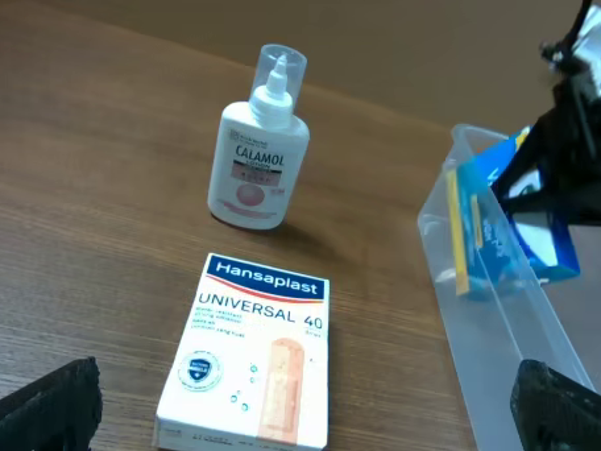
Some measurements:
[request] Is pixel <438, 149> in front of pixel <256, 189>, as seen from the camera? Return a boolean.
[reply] False
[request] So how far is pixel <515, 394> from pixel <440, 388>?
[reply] 210 millimeters
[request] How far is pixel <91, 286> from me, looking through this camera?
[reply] The camera is 274 millimeters from pixel <91, 286>.
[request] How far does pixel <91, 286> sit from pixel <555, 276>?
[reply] About 307 millimeters apart.
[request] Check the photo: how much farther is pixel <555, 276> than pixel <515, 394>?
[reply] Approximately 192 millimeters.
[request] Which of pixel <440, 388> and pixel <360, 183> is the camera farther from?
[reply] Pixel <360, 183>.
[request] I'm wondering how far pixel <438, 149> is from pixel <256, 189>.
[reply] Roughly 327 millimeters.
